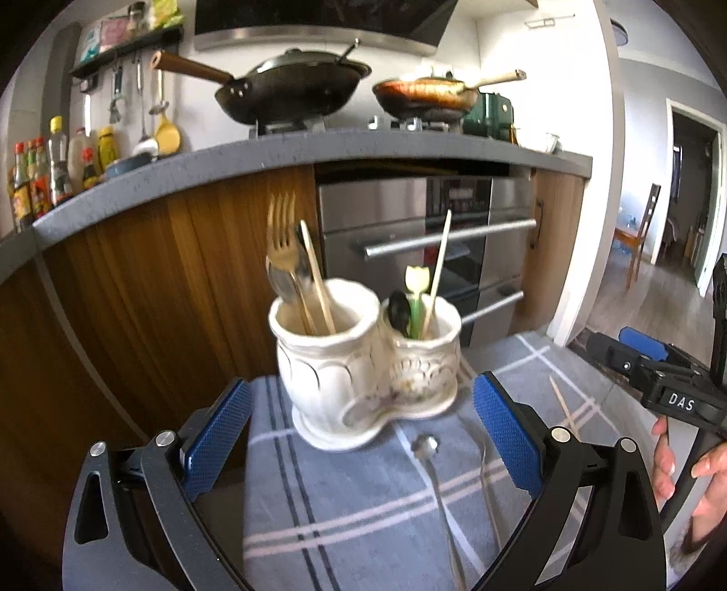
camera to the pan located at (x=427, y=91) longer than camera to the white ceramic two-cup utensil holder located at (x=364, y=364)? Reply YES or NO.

YES

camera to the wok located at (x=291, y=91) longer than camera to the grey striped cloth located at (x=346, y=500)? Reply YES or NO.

YES

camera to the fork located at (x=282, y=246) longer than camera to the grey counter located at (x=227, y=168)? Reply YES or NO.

NO

